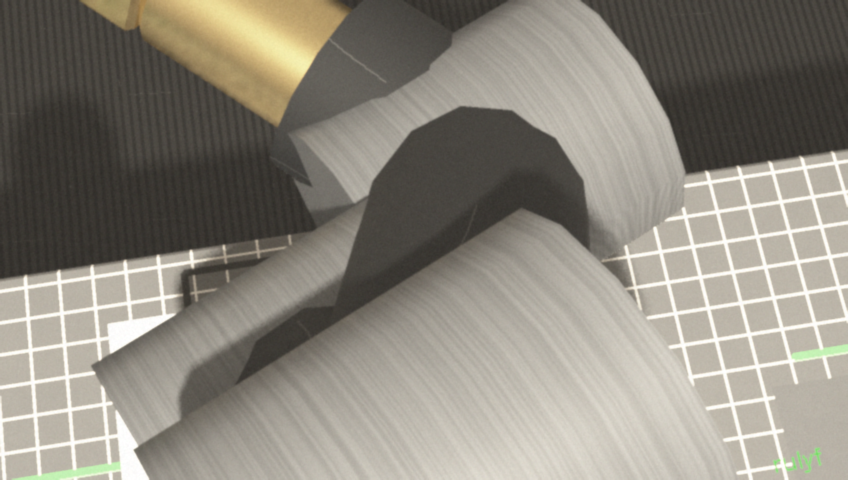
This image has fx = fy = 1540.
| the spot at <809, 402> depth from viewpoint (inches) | 27.6 |
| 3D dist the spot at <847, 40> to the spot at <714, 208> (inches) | 46.7 |
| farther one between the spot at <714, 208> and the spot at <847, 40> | spot at <847, 40> |
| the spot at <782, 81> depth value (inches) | 71.7 |
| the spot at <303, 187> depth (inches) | 23.6 |
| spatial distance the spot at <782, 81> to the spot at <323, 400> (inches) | 61.2 |
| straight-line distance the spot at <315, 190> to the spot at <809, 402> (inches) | 10.4 |
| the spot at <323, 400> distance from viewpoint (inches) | 13.8 |
